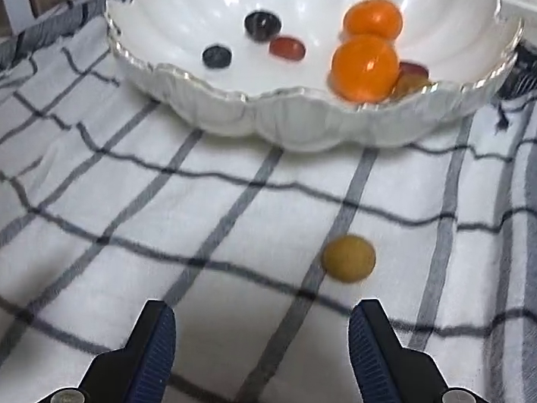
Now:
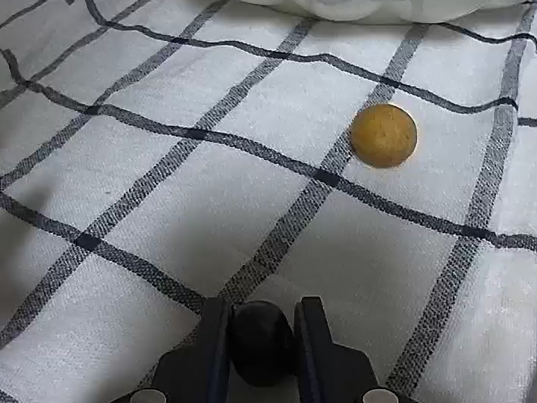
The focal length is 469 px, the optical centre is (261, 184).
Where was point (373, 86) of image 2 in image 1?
[337, 210]
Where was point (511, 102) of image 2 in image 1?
[451, 215]
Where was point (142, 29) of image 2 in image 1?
[133, 159]
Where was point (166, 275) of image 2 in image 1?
[192, 383]
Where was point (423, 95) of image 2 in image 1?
[379, 214]
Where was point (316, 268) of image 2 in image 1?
[304, 369]
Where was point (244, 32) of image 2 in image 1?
[224, 162]
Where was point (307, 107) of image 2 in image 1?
[285, 234]
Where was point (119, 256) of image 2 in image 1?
hidden
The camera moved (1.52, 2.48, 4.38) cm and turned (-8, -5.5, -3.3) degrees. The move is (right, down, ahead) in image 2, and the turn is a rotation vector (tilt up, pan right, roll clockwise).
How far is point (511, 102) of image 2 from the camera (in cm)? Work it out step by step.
In image 1: (451, 215)
Lens distortion: too large to triangulate
Estimated depth: about 16.8 cm
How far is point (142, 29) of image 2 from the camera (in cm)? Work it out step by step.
In image 1: (133, 159)
Lens distortion: too large to triangulate
Estimated depth: about 23.4 cm
